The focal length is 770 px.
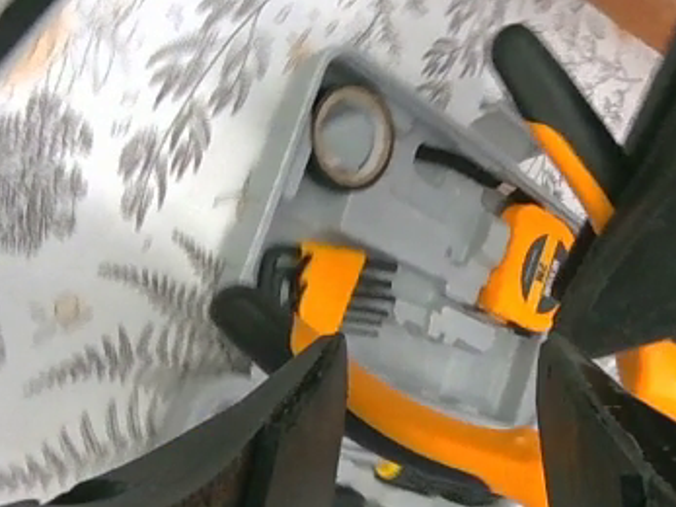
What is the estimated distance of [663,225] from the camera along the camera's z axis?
145 millimetres

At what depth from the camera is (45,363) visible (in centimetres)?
25.4

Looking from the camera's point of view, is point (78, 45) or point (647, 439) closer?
point (647, 439)

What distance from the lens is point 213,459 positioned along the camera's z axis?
88 mm

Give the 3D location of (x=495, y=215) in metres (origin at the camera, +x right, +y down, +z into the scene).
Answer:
(0.077, -0.018, 0.364)

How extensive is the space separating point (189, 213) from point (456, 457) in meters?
0.14

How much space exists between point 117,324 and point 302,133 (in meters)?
0.09

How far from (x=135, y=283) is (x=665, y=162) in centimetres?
18.6

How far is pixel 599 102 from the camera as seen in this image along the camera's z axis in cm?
43.7

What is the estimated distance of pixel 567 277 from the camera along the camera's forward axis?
0.612ft

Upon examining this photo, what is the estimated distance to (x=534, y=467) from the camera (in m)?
0.18

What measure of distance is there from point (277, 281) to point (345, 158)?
0.182ft

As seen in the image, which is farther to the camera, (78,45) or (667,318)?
(78,45)

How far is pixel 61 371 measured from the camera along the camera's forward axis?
257 millimetres

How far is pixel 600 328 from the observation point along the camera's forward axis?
159mm

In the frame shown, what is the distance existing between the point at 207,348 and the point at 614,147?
0.589 ft

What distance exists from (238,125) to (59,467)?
13.1 centimetres

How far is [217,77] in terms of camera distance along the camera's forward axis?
0.28 meters

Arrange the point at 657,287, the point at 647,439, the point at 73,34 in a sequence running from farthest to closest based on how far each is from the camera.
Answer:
the point at 73,34 > the point at 657,287 > the point at 647,439

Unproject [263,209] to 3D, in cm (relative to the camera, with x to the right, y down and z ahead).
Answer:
(-2.5, -1.5, 27.4)

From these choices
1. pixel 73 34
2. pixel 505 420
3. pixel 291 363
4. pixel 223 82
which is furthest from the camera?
pixel 505 420

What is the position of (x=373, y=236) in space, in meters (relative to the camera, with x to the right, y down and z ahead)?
(0.015, -0.007, 0.311)

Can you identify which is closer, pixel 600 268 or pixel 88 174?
pixel 600 268
